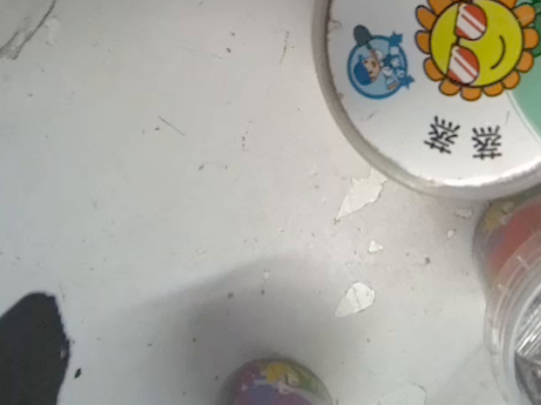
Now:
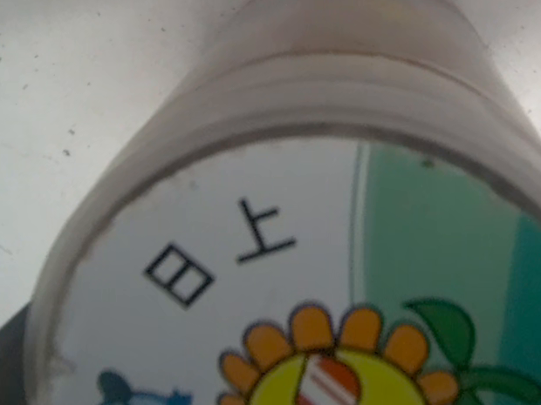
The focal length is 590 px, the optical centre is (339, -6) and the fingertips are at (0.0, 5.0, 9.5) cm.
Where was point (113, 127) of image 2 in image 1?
[262, 26]
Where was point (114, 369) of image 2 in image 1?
[362, 24]
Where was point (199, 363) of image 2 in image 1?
[405, 15]
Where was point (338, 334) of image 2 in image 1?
out of view
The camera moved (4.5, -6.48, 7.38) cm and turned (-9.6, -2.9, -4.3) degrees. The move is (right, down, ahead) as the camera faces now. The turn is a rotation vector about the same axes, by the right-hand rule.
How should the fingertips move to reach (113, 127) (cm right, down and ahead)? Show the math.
Match in image 1: (262, 26)
Lens distortion: small
Corrected for the turn = (262, 26) rotated by (9.6, 2.9, 4.3) degrees = (293, -78)
Parallax in y = -78 - 127 = -205 px
Pixels from centre = -78 - (-6) = -72 px
Depth = (focal length × move down - pixels from centre × move ahead) / parallax = (590 × (-6.48) - (-72) × 7.38) / (-205) = (-3823.2 - (-531.36)) / (-205) = -3291.84 / (-205) = 16.1 cm
Right of the camera ≈ -6.1 cm
Down from the camera ≈ 3.4 cm
From the fingertips = (right, down, depth) - fingertips = (-6.1, 3.4, 16.1) - (0.0, 5.0, 9.5) = (-6.1, -1.6, 6.6) cm
Would closing now pinch that exact spot? no
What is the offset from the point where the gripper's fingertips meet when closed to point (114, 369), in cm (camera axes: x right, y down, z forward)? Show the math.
Match in image 1: (362, 24)
Lens distortion: small
Corrected for the turn = (362, 24) rotated by (9.6, 2.9, 4.3) degrees = (394, -72)
Parallax in y = -72 - 369 = -441 px
Pixels from centre = -72 - (-6) = -66 px
Depth = (focal length × move down - pixels from centre × move ahead) / parallax = (590 × (-6.48) - (-66) × 7.38) / (-441) = (-3823.2 - (-487.08)) / (-441) = -3336.12 / (-441) = 7.6 cm
Right of the camera ≈ -2.9 cm
Down from the camera ≈ 4.5 cm
From the fingertips = (right, down, depth) - fingertips = (-2.9, 4.5, 7.6) - (0.0, 5.0, 9.5) = (-2.9, -0.5, -1.9) cm
Would closing now pinch that exact spot? maybe
